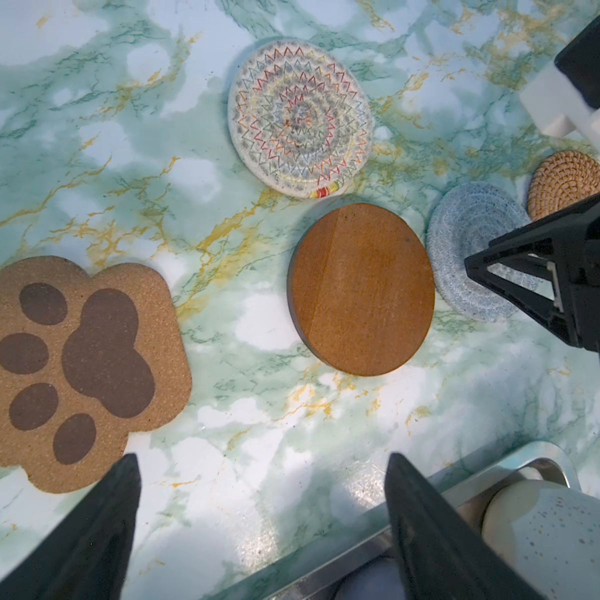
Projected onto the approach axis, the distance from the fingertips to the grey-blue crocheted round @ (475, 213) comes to 0.20 meters.
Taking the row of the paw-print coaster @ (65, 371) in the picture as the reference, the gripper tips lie below it.
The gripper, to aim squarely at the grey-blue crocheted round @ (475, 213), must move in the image up.
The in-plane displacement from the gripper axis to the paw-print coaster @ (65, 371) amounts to 0.11 meters left and 0.04 meters down.
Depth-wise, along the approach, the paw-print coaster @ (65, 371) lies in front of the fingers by 0.08 meters.
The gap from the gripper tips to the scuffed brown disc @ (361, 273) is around 0.16 meters.
